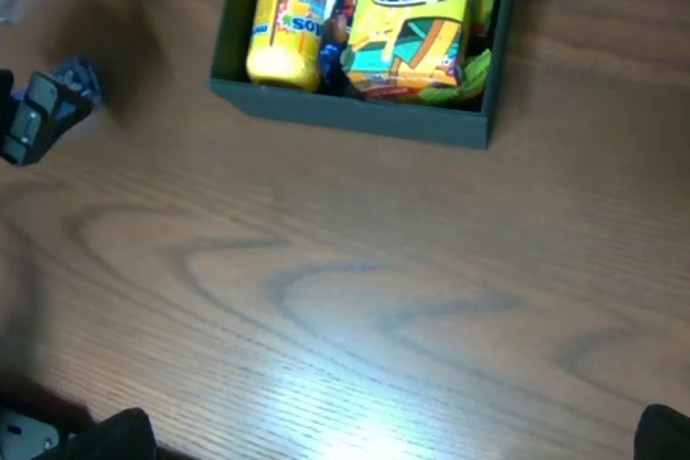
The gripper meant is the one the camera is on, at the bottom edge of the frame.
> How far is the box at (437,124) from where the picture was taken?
Depth: 34 cm.
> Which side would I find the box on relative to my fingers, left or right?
Right, judging by the image.
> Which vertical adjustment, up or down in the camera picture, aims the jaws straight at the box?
In the picture, up.
